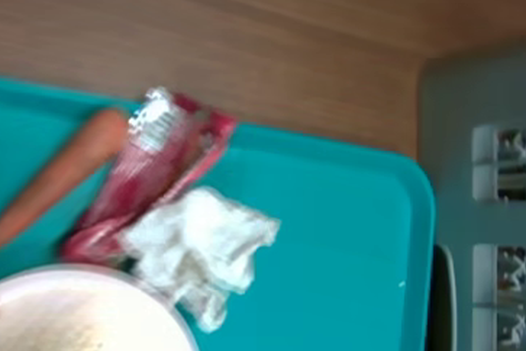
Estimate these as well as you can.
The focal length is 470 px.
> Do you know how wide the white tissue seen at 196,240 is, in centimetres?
7.6 centimetres
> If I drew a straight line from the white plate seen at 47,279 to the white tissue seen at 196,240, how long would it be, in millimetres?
95 millimetres
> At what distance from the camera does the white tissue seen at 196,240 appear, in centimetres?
30.3 centimetres
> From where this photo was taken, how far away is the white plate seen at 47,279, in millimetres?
289 millimetres
